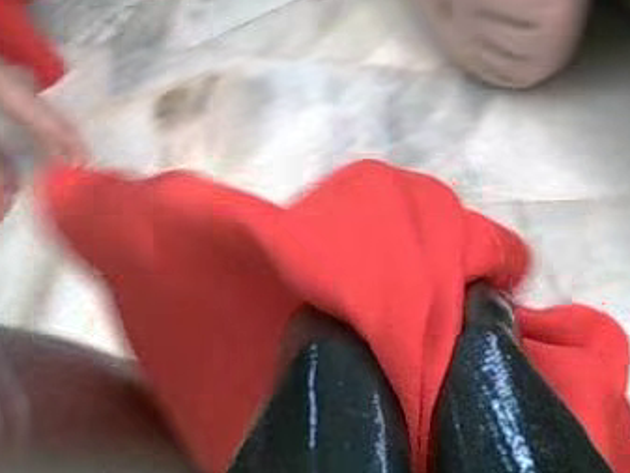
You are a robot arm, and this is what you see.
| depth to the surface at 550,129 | 92.3 cm. |
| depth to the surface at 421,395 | 6.8 cm. |
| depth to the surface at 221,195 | 10.3 cm. |
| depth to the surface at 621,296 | 80.3 cm. |
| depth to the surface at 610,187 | 86.2 cm. |
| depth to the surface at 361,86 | 107.1 cm. |
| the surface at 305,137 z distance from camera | 105.9 cm. |
